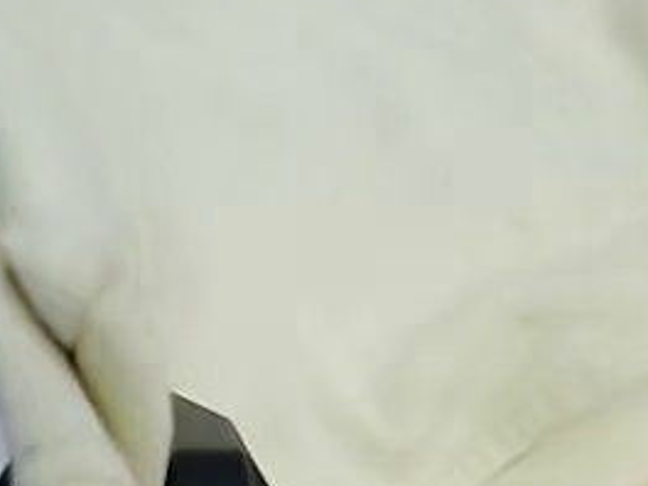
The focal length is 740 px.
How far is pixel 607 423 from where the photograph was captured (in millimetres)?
169

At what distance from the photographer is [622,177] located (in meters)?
0.21

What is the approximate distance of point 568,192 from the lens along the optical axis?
20.5 cm

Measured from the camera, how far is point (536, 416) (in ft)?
0.55

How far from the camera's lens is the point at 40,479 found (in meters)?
0.06

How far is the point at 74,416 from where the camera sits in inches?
2.40

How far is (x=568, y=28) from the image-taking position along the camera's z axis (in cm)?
24.1

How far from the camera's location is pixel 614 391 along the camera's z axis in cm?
17.3

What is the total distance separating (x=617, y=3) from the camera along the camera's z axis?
245 mm
